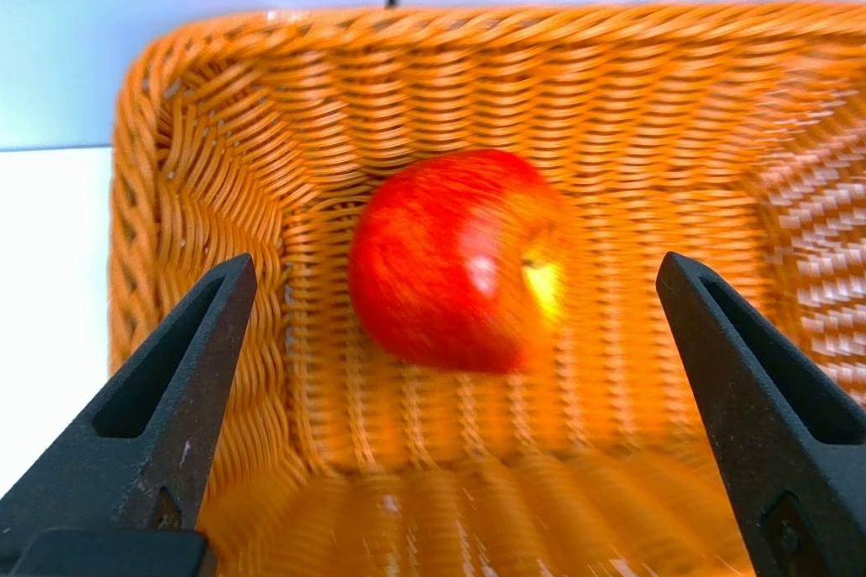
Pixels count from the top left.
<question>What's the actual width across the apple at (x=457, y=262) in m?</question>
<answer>~0.076 m</answer>
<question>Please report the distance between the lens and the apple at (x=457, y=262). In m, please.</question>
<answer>~0.167 m</answer>
